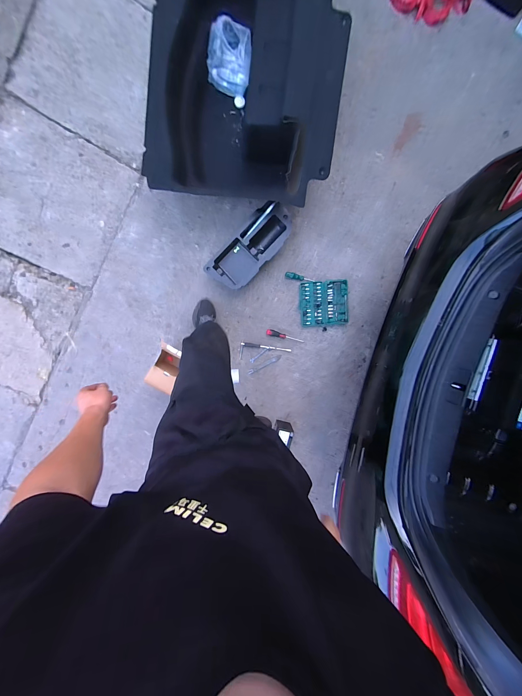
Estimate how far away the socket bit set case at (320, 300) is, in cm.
136.1
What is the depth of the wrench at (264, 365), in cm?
140.6
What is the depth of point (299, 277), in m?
1.34
